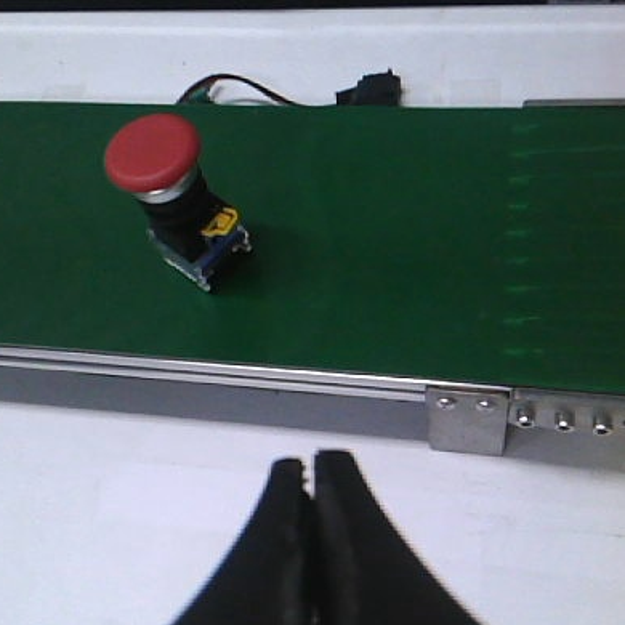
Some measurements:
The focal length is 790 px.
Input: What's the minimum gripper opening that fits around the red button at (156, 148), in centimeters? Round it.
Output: Somewhere near 4 cm.
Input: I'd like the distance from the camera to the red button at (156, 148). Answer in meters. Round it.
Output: Somewhere near 0.30 m.
